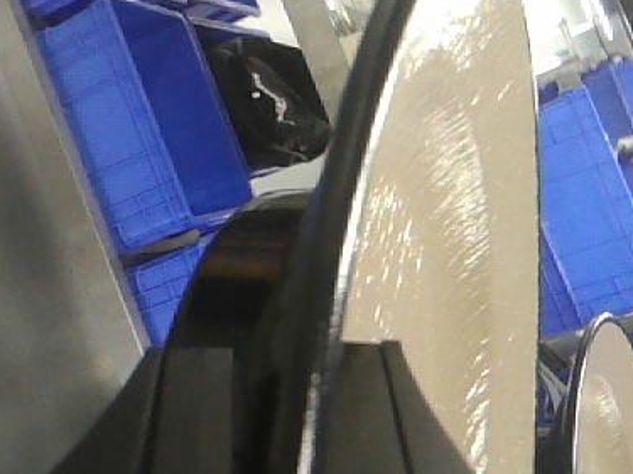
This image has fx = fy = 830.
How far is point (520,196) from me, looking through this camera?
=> 25.0 centimetres.
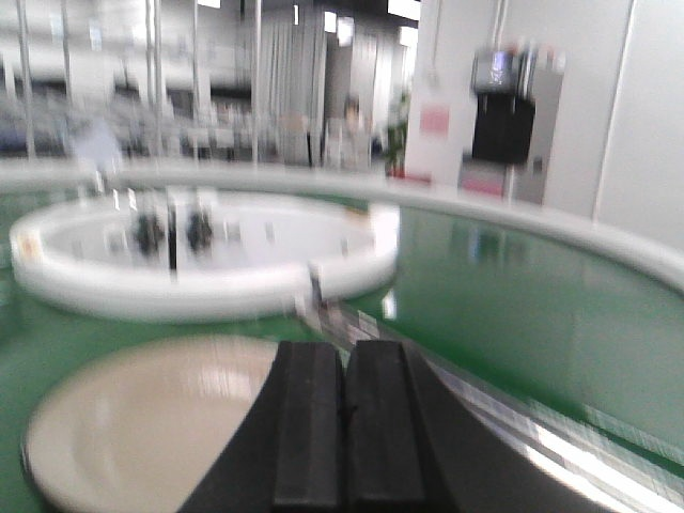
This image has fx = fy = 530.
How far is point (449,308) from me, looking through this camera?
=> 73.9 centimetres.
